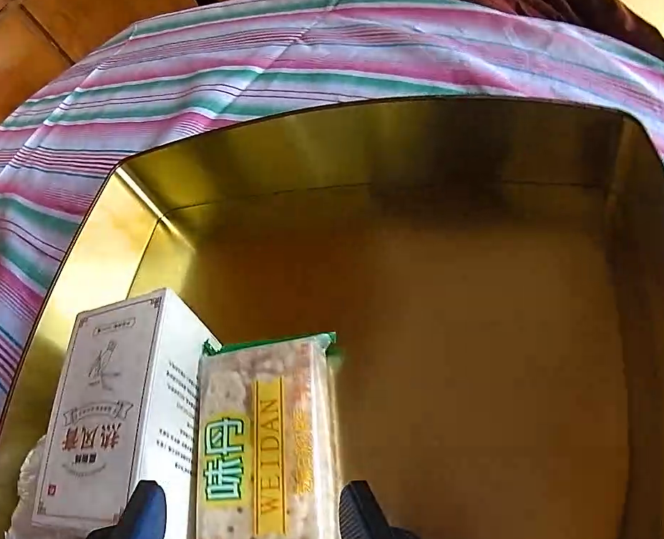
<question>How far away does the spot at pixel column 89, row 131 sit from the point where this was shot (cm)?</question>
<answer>About 39.4 cm</answer>
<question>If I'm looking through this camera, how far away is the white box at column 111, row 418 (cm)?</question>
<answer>About 13.1 cm</answer>
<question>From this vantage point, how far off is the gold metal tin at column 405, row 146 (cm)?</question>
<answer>About 20.8 cm</answer>
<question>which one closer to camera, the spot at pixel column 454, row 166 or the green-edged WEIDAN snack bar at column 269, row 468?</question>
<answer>The green-edged WEIDAN snack bar at column 269, row 468</answer>
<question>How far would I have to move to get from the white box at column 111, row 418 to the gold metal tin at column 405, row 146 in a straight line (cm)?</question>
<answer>About 17.5 cm</answer>
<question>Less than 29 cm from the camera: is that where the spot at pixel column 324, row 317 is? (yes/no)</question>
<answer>Yes</answer>
